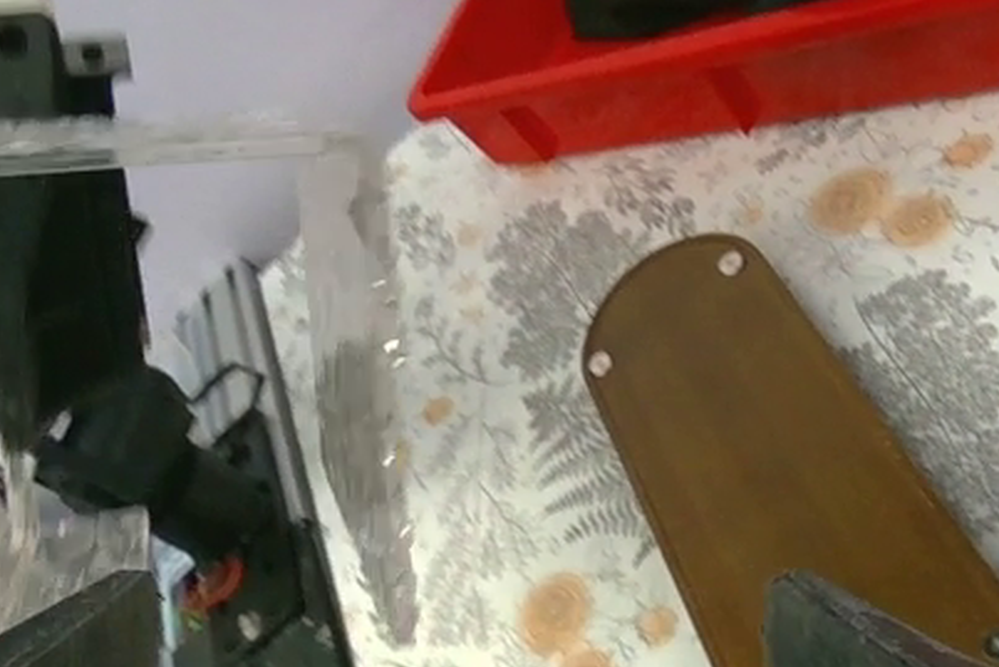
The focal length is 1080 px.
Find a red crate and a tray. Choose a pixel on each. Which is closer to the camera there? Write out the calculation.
Red crate: at (893, 28), depth ≈ 45.9 cm
Tray: at (794, 499), depth ≈ 41.0 cm
Comparison: 41.0 < 45.9
Closer to the camera: tray
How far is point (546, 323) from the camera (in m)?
0.602
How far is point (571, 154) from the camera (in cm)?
66.0
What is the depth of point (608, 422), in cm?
49.3
